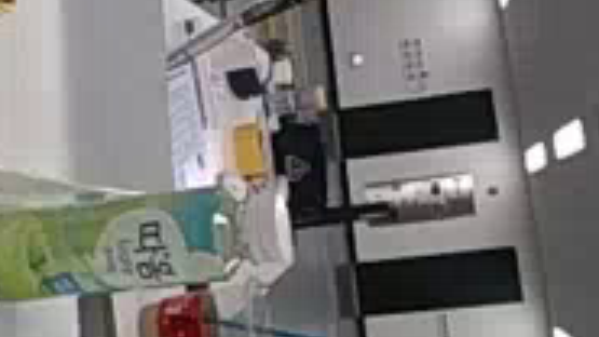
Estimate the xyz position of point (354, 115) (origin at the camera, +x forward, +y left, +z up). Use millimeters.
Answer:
(8267, -645, 639)

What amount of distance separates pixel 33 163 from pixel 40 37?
9.7 cm

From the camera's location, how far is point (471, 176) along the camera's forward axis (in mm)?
8133

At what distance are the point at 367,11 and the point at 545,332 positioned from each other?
417.4 cm

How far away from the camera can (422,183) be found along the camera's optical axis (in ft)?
26.95

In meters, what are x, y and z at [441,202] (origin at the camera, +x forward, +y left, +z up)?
(8.209, -1.647, -0.382)

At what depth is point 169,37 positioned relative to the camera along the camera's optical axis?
1.11m

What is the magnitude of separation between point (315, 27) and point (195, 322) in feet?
24.44

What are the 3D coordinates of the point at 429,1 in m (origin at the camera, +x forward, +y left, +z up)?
(7.936, -1.481, 1.916)

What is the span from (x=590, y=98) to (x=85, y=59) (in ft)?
18.64

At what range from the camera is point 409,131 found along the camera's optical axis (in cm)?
819.1

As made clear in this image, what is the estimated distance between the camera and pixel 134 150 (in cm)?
52.9

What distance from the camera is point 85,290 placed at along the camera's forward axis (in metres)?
0.42

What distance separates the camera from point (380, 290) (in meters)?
8.36

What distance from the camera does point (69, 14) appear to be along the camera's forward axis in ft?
1.82

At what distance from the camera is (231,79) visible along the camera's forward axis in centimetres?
147.6

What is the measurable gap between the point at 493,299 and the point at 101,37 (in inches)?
320.74
